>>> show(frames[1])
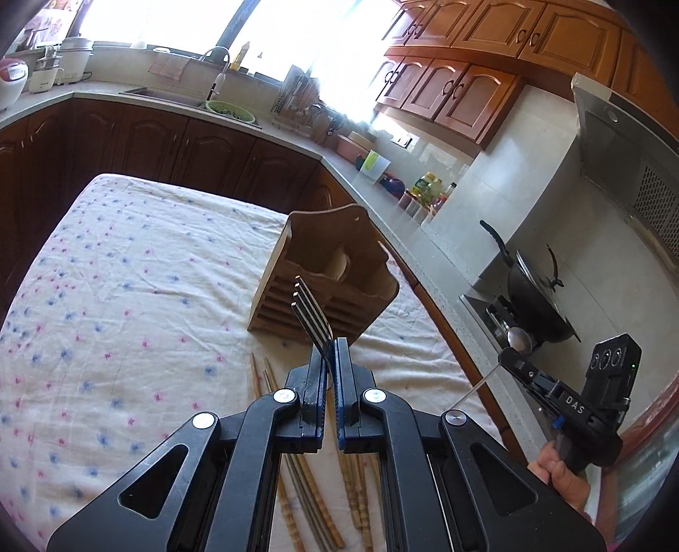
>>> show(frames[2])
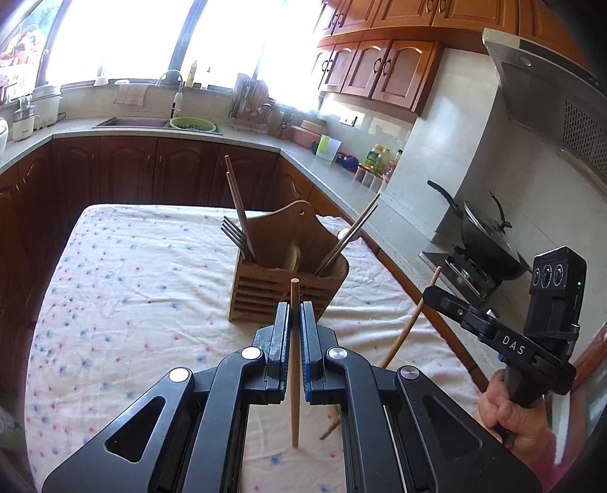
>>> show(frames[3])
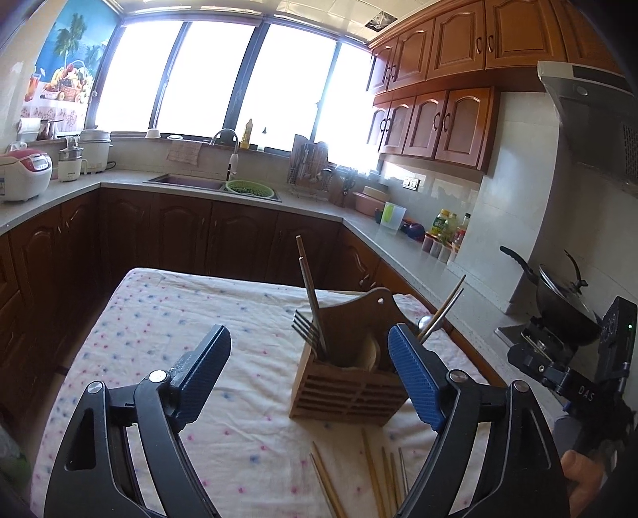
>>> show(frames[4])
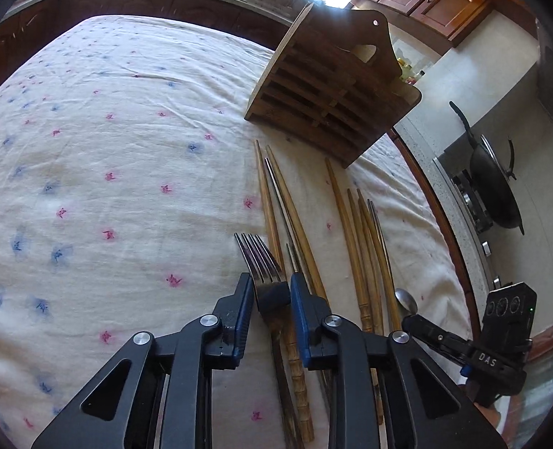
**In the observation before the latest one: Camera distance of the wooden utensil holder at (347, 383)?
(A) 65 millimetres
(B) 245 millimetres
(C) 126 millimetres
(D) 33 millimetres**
B

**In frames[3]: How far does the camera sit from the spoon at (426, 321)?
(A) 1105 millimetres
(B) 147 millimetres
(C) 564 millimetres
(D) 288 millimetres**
D

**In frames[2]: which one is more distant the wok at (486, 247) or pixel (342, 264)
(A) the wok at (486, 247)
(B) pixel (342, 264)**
A

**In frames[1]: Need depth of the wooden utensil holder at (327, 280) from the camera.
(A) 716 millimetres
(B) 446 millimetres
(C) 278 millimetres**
C

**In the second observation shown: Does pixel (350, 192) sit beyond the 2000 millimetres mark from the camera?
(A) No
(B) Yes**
A

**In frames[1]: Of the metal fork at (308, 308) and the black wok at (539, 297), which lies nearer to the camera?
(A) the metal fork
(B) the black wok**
A

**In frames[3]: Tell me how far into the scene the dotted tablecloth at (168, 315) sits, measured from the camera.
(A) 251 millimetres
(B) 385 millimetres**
B

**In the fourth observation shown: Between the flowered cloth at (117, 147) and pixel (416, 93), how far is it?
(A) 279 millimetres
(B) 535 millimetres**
A

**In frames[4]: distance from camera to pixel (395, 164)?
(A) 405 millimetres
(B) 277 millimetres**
A

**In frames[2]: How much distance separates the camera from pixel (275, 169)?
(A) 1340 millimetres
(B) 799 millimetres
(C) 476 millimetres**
A

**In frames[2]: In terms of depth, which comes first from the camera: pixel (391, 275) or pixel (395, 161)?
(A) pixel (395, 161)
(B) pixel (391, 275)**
B

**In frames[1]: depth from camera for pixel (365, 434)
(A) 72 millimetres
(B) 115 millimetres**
A

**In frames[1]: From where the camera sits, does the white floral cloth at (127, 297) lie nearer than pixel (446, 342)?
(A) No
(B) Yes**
B

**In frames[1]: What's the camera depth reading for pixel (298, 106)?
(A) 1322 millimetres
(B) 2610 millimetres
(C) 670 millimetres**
A

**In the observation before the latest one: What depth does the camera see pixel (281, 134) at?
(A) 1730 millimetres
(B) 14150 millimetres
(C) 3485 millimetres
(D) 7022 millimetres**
A

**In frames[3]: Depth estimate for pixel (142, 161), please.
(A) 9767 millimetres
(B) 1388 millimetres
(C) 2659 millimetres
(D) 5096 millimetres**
B

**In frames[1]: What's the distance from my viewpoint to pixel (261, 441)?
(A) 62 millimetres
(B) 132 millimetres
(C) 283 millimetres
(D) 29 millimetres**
A

